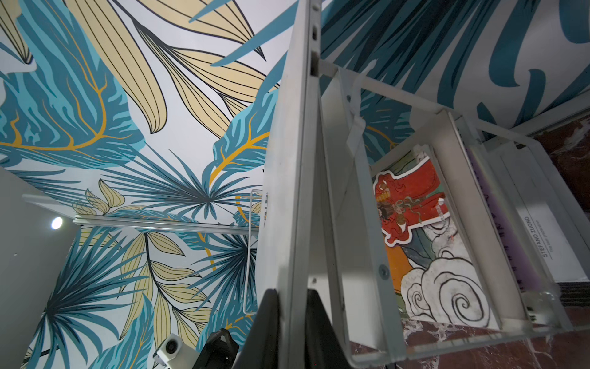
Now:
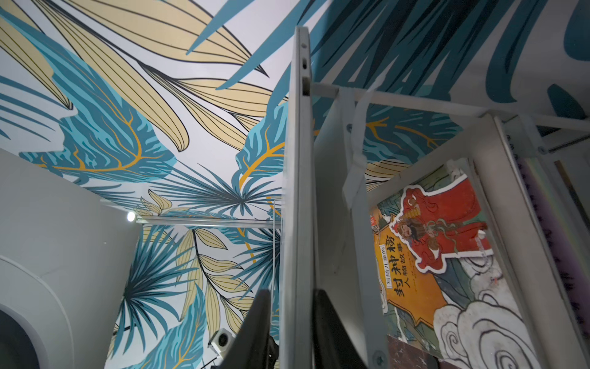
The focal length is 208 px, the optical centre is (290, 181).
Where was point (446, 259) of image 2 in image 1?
[412, 230]
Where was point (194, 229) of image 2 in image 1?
[146, 232]
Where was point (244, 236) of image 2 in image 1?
[205, 241]
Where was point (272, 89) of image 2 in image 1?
[266, 74]
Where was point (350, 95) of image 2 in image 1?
[347, 74]
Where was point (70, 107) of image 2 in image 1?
[28, 60]
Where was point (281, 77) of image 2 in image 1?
[277, 62]
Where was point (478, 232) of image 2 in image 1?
[439, 200]
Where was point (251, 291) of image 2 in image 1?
[209, 301]
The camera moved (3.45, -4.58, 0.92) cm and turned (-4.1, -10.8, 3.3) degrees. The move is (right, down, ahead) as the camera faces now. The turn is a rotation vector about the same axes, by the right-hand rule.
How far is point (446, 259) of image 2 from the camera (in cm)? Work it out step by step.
In image 1: (412, 230)
Lens distortion: small
Without the rotation = (412, 230) rotated by (4.1, 10.8, -3.3) degrees = (472, 211)
Parallax in y = 211 - 259 = -48 px
Pixels from centre = 211 - 181 = 30 px
Depth = (focal length * move down - pixels from centre * move ahead) / parallax = (208 * (-4.58) - 30 * 0.92) / (-48) = (-952.64 - 27.6) / (-48) = -980.24 / (-48) = 20.4 cm
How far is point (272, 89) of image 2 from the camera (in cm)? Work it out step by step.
In image 1: (266, 74)
Lens distortion: small, but non-square pixels can throw off triangulation
Depth ~ 26.3 cm
